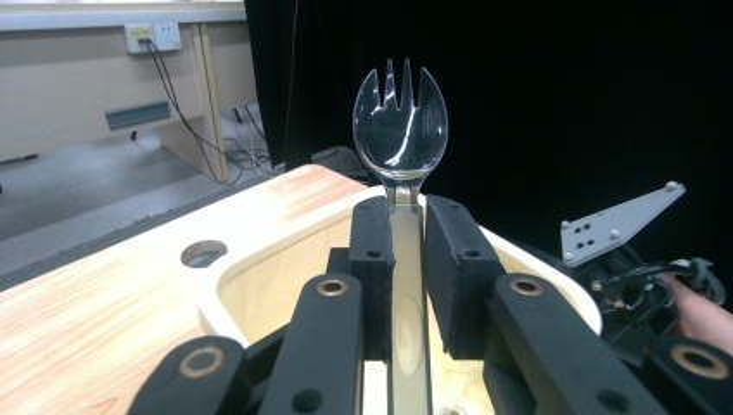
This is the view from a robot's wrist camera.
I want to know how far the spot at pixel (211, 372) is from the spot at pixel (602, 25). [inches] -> distance from the spot at pixel (211, 372) to the spot at pixel (602, 25) is roughly 40.9 inches
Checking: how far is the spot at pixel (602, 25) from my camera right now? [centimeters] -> The range from the camera to the spot at pixel (602, 25) is 82.7 centimeters.
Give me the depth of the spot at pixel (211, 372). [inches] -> The estimated depth of the spot at pixel (211, 372) from the camera is 2.1 inches.
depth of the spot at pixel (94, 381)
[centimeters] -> Relative to the camera, the spot at pixel (94, 381) sits at a depth of 29.0 centimeters.
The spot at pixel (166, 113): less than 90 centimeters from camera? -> no
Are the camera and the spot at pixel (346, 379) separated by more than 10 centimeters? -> no
